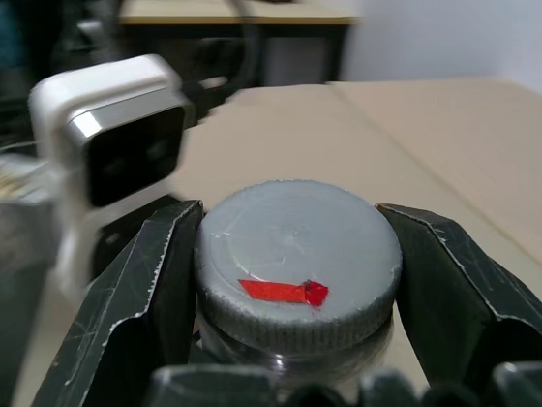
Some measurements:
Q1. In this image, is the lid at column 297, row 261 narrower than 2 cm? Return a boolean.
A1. False

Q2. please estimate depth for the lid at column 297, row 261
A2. 8.0 cm from the camera.

